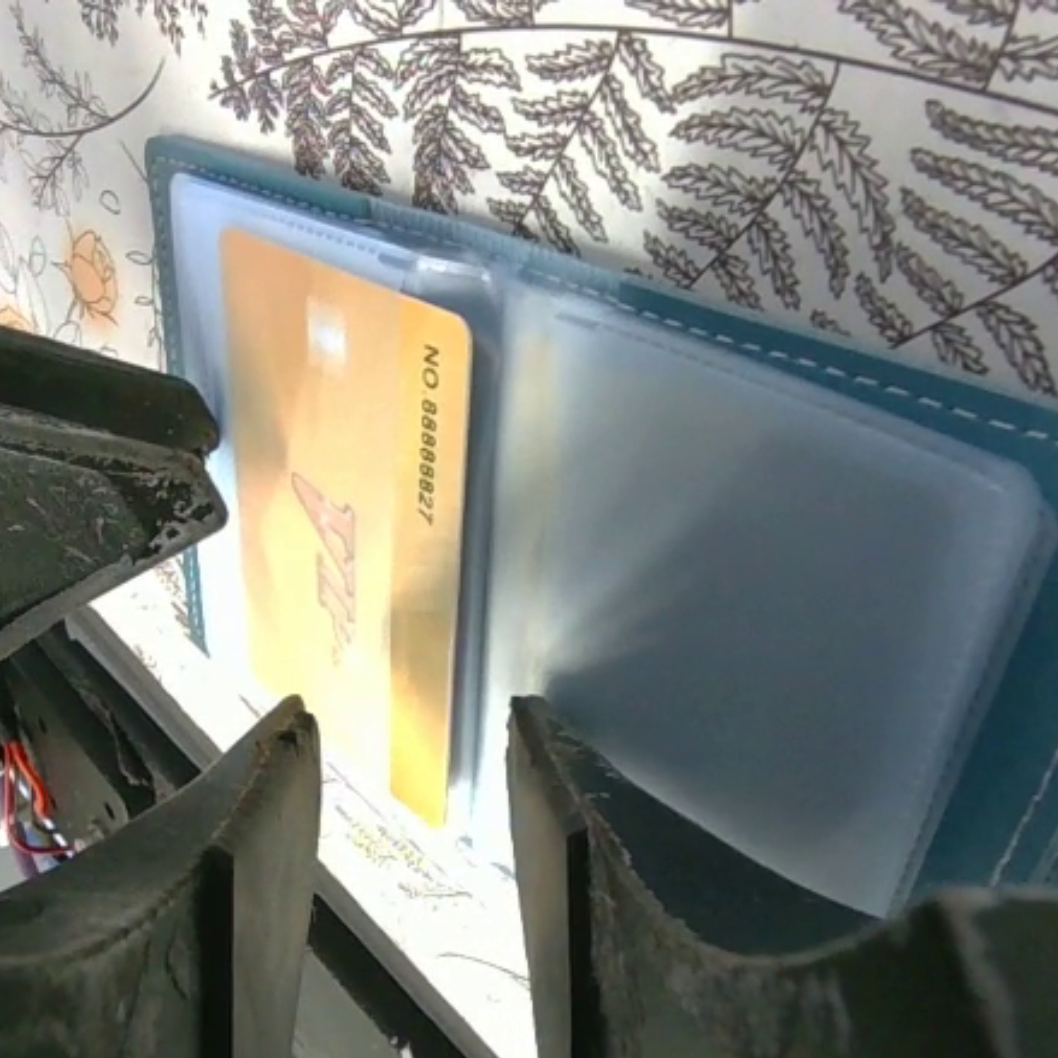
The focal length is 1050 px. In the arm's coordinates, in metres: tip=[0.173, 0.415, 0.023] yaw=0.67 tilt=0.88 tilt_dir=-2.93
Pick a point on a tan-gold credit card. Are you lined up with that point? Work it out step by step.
Tan-gold credit card: at (341, 483)
Going straight down, the gripper lands at: (458, 693)
Offset right in the image: about -0.026 m
Offset up in the image: about 0.025 m
Image right, in the arm's axes = (cos(yaw), sin(yaw)) = (cos(0.67), sin(0.67)) = (0.784, 0.621)
Image up, in the arm's axes = (-sin(yaw), cos(yaw)) = (-0.621, 0.784)
Move = offset right * image right + offset up * image up = -0.026 * (0.784, 0.621) + 0.025 * (-0.621, 0.784) = (-0.036, 0.003) m
Goal = tip + move = (0.173, 0.415) + (-0.036, 0.003) = (0.137, 0.418) m
Length of the move = sqrt((-0.036)^2 + 0.003^2) = 0.036 m
Lined up (within 0.02 m)? 0.036 >= 0.02, so no
